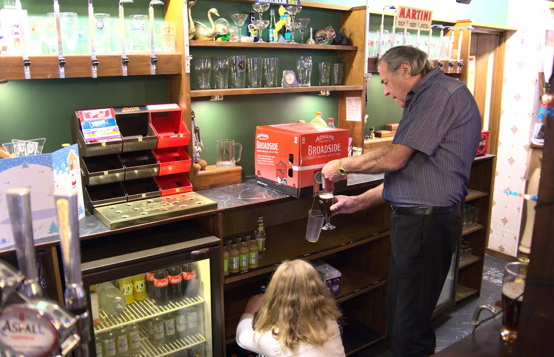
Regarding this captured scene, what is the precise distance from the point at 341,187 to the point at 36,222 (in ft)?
5.48

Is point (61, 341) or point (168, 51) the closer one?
point (61, 341)

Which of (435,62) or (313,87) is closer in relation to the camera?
(313,87)

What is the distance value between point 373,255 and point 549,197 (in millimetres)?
2603

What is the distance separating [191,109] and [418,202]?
4.71 feet

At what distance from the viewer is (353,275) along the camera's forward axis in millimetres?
3445

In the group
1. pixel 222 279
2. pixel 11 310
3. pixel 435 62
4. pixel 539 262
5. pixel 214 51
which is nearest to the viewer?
pixel 11 310

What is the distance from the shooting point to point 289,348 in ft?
6.19

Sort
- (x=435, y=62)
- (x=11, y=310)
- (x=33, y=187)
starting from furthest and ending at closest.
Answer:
(x=435, y=62)
(x=33, y=187)
(x=11, y=310)

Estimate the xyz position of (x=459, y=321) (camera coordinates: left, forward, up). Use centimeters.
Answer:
(-147, 378, -116)

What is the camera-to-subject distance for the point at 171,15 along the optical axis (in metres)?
2.60

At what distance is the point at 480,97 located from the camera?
4.86 meters

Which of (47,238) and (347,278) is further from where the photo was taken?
(347,278)

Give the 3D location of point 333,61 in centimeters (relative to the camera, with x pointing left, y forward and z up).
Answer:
(-43, 354, 88)

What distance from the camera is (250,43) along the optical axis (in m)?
2.82

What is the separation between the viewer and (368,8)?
10.7 ft

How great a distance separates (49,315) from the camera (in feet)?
2.40

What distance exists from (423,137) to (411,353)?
123cm

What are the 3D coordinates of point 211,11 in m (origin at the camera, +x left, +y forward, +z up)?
(0.39, 2.76, 0.98)

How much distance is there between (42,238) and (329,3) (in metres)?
2.49

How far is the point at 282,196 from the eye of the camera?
2.68 meters

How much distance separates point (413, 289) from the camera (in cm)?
252

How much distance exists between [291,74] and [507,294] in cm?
230
